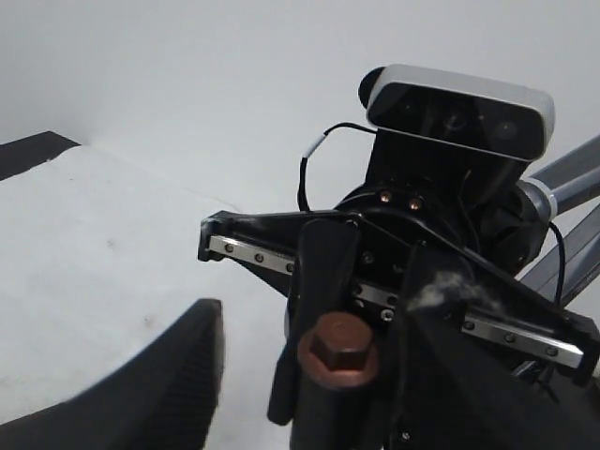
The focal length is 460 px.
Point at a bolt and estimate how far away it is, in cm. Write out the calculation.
Position in the image: (342, 337)
Endpoints: (333, 371), (348, 313)
Span in pixels = √((348 − 333)² + (371 − 313)²) = 60 px
Physical span ≈ 1.5 cm
Depth = focal length × physical span / span in pixels = 460 × 1.5 / 60 = 11.5 cm
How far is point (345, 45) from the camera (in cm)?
58.0
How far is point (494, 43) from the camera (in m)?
0.54
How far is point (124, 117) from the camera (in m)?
0.71
